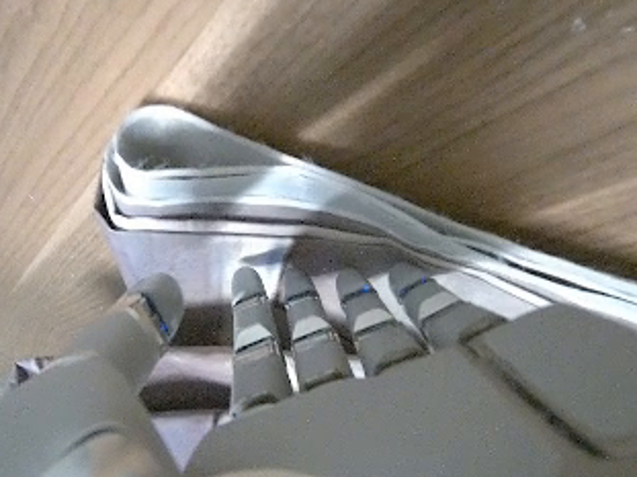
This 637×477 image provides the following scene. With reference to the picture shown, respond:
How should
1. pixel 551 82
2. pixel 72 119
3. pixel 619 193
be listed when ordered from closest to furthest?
pixel 551 82
pixel 619 193
pixel 72 119

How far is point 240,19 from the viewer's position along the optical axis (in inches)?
5.46

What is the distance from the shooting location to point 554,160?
153 mm

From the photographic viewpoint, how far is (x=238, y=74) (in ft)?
0.504

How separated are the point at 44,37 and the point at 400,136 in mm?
133

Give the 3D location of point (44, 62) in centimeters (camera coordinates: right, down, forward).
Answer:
(-10.7, -6.3, 16.8)

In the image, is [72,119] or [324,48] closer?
[324,48]

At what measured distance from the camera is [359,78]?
0.146 m

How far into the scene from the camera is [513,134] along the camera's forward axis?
0.149m

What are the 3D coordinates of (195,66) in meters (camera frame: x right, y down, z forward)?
(-0.043, -0.054, 0.154)

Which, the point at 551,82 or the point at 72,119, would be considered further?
the point at 72,119

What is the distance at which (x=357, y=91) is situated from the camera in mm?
149

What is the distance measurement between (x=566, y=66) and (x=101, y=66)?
0.489ft

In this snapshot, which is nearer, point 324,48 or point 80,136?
point 324,48

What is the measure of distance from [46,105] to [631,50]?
202 millimetres

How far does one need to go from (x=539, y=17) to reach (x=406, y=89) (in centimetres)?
3.6

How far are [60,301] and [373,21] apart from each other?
355mm

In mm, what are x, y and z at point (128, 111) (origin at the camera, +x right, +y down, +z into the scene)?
(-77, -47, 177)

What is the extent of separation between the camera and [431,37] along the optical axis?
132 mm

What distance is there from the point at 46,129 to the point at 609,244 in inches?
9.07

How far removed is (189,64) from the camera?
15.4 centimetres

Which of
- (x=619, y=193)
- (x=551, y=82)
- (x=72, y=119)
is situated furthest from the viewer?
(x=72, y=119)

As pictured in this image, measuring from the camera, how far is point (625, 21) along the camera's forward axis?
120 millimetres
